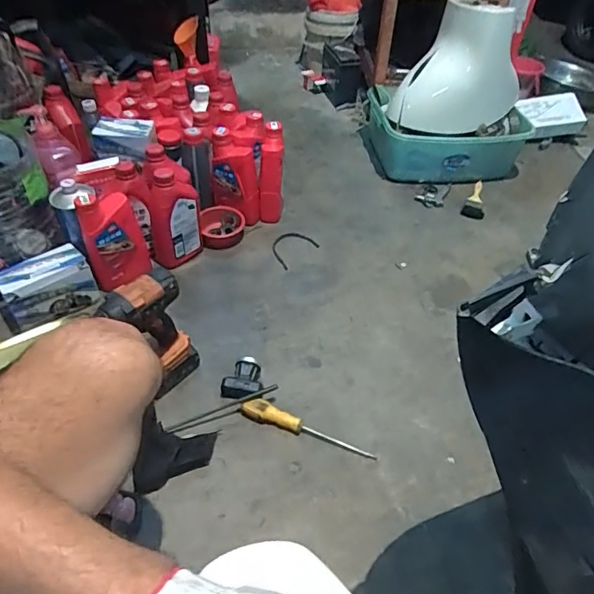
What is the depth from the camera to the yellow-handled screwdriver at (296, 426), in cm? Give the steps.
Edges: (250, 399), (373, 460)
True span across the line of sight ≈ 23.9 cm
Span in the image = √((373 − 250)² + (460 − 399)²) = 137 px
Focal length ≈ 480 px
Distance = focal length × true span / span in the image = 480 × 23.9 / 137 = 83.7 cm
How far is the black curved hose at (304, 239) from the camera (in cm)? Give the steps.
Edges: (277, 261), (310, 237)
True span across the line of sight ≈ 10.2 cm
Span in the image = √((310 − 277)² + (261 − 237)²) = 41 px
Distance = focal length × true span / span in the image = 480 × 10.2 / 41 = 119.4 cm
